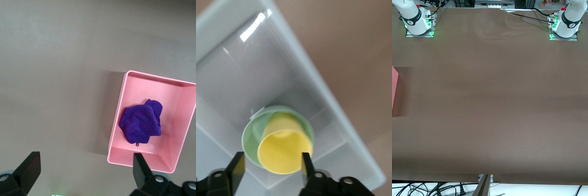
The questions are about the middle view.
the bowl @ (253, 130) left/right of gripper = Left.
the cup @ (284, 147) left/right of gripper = Right.
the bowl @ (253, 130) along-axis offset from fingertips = 14.2 centimetres.
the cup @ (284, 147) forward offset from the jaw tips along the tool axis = 11.0 centimetres.
